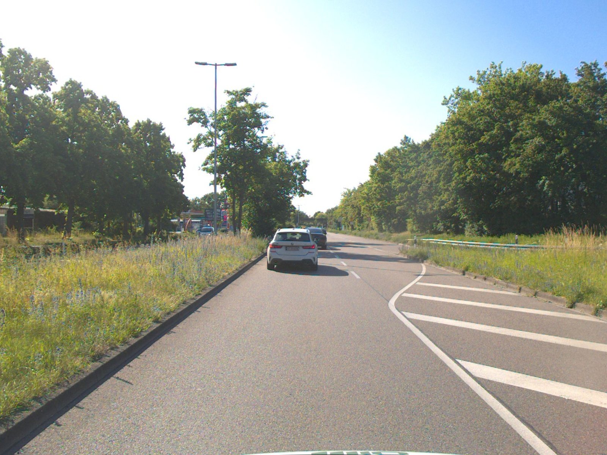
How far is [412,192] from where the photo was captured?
69946 mm

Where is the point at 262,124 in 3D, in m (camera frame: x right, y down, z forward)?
(-2.87, -6.94, 43.21)

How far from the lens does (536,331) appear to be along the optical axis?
30.3 feet

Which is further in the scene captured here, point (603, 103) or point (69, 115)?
point (69, 115)

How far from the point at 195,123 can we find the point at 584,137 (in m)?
26.8

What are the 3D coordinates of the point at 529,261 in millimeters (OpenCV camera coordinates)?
(7044, 1006, 18821)

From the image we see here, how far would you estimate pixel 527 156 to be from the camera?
42.4m

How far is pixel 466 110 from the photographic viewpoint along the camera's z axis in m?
58.8

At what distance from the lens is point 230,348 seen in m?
7.89

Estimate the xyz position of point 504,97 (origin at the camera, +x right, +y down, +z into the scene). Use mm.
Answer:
(16511, -10215, 49650)

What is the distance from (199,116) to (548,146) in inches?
977

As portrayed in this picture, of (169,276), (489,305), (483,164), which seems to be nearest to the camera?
(489,305)

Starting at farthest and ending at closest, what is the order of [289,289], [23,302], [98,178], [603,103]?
[98,178] → [603,103] → [289,289] → [23,302]

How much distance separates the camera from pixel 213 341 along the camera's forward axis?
26.8ft

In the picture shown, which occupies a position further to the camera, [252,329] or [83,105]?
[83,105]

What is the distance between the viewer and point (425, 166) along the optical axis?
69218mm

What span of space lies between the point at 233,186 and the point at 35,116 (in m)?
20.5

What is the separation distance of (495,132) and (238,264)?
112ft

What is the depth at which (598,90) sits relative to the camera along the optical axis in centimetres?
4191

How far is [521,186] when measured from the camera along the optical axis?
46.5 meters

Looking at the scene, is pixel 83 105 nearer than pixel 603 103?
No

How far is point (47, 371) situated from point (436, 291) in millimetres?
10909

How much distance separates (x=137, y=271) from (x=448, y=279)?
922cm
